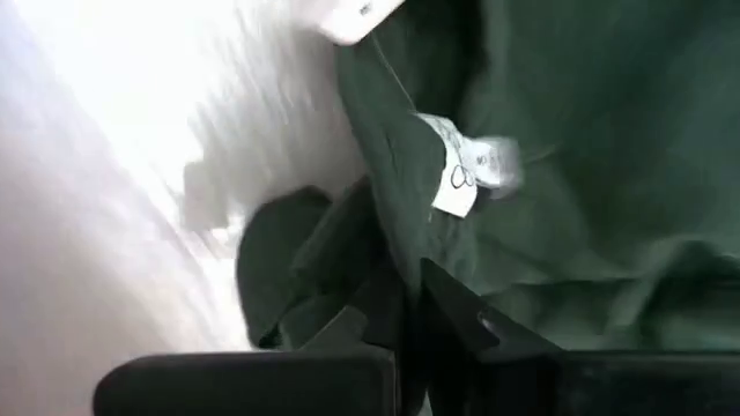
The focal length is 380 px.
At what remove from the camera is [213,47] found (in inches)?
6.59

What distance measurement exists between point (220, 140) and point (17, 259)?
0.102m

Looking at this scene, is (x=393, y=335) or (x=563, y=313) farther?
(x=563, y=313)

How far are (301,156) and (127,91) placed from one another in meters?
0.080

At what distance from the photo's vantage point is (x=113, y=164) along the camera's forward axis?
0.545 feet

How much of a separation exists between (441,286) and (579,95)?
13.2cm

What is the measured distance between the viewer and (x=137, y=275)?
7.00 inches

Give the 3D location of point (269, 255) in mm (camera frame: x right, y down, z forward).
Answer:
(-49, 21, 178)

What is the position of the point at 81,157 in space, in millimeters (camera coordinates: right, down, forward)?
(-128, -24, 162)

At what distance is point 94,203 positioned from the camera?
167mm

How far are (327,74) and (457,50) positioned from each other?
64 millimetres

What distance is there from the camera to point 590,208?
0.184 m

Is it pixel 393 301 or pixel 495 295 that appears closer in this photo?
pixel 393 301

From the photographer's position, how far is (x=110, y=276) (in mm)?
175

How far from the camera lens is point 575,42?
15.5 centimetres

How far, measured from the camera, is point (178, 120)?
17.0 cm

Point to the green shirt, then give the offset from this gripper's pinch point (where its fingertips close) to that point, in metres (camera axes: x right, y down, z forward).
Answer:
[386, 272], offset (-0.007, -0.004, -0.016)

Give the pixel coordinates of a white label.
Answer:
(465, 184)
